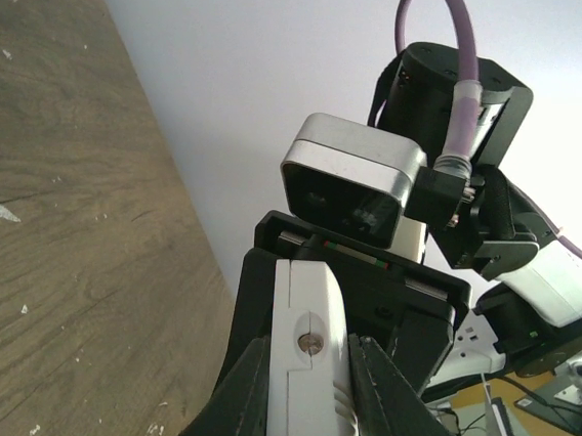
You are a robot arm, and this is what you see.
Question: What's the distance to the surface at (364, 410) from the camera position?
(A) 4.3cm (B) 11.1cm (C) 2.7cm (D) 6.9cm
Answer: (D) 6.9cm

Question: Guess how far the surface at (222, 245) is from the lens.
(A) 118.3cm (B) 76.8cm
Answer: (B) 76.8cm

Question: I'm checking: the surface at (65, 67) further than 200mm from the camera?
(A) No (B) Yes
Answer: (B) Yes

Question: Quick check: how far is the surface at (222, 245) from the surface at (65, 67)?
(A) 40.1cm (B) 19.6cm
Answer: (A) 40.1cm

